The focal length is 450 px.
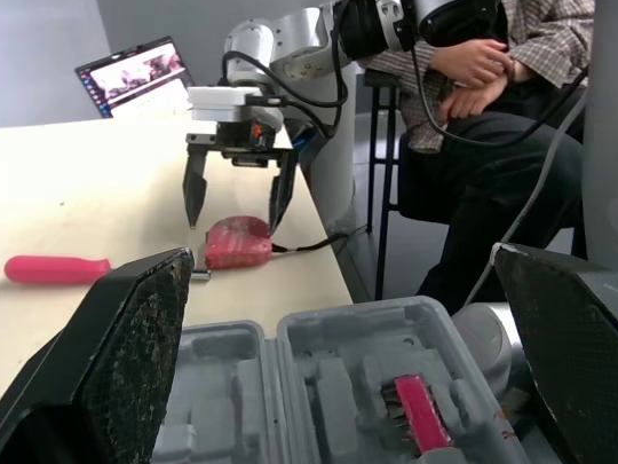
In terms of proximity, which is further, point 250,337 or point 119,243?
point 119,243

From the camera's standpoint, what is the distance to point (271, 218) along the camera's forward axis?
1.324 feet

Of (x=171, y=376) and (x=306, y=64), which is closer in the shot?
(x=171, y=376)

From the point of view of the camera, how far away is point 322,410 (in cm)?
25.6

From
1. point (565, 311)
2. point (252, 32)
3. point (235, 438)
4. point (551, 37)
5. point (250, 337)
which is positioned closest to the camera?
point (565, 311)

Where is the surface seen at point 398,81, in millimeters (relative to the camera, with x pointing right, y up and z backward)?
(199, 332, -989)

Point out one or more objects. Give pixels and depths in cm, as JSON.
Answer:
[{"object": "laptop", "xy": [141, 71], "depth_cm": 97.1}, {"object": "person", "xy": [474, 57], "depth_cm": 87.3}]

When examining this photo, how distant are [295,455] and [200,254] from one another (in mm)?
210

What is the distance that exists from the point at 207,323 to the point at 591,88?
293mm

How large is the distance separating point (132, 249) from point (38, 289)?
0.265 feet

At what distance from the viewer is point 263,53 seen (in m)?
0.39

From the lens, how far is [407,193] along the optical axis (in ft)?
3.57

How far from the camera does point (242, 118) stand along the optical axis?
362mm

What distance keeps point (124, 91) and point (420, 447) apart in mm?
923

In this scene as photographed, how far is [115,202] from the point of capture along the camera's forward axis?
477 mm

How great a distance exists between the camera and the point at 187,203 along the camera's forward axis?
0.41 metres

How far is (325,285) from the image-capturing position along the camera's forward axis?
36.2cm

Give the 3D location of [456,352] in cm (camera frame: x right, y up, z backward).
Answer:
(8.9, -7.3, -27.7)
